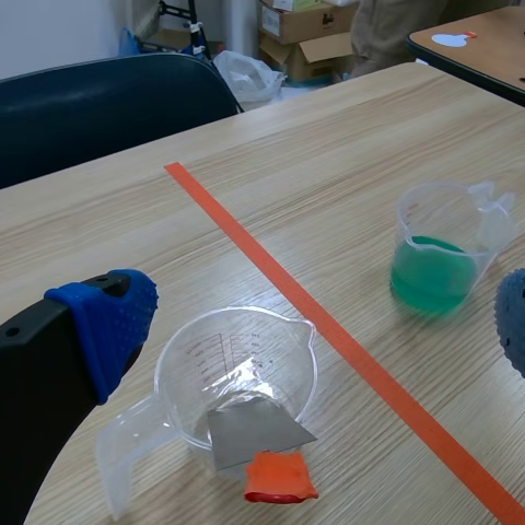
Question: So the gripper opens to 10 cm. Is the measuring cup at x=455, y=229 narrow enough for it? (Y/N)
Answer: Y

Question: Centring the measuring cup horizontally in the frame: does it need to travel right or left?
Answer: left

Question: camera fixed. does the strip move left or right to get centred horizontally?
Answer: left

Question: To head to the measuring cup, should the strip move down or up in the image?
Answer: up

